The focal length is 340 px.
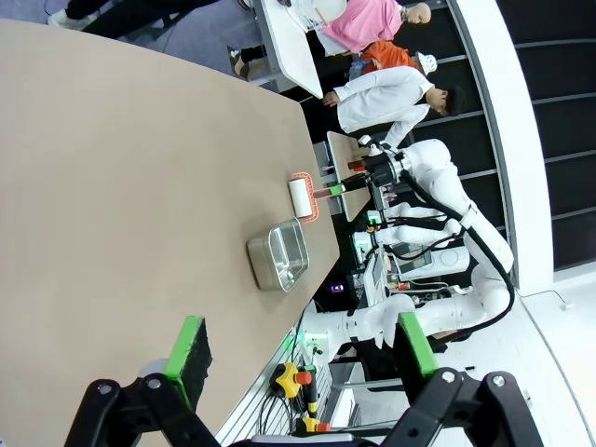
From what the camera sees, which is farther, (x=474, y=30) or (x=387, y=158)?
(x=474, y=30)

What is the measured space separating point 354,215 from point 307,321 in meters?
1.27

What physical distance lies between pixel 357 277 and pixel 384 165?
1.52 m

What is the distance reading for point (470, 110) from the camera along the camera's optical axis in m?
3.98

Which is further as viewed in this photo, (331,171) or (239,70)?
(239,70)

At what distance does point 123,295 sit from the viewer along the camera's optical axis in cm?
35.4

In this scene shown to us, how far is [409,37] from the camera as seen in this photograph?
3.95m

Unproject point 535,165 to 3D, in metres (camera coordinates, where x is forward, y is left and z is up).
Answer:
(3.627, -3.145, 0.836)

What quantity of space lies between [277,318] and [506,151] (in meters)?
4.28

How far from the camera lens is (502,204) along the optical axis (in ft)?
13.63

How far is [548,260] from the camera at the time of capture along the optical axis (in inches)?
149.72

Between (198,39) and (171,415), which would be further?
(198,39)

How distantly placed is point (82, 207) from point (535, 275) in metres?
5.13

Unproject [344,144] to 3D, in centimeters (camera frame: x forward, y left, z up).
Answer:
(245.2, -35.2, 62.5)

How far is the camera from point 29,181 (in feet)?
0.85

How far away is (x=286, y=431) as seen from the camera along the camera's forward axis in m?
0.88

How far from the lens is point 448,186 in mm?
821

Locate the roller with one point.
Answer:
(300, 195)
